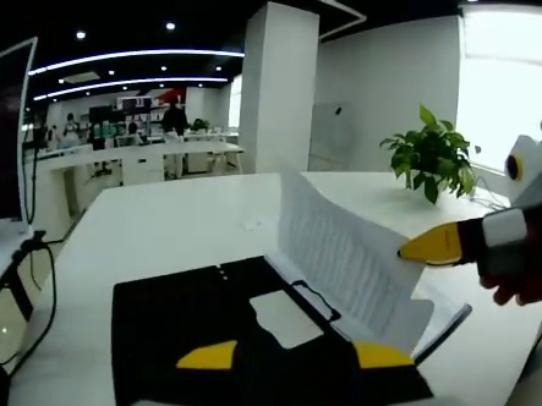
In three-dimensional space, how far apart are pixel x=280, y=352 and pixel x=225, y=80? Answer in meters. Looks like 7.15 meters.
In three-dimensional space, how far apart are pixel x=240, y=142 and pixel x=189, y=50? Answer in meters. Looks like 2.77 meters.
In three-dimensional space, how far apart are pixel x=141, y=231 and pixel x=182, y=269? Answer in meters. Looks like 0.21 meters.
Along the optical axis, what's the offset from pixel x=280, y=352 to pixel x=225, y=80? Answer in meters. Pixel x=225, y=80 is 6.10 meters farther back.
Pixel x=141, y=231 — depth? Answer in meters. It's roughly 0.55 meters from the lens.
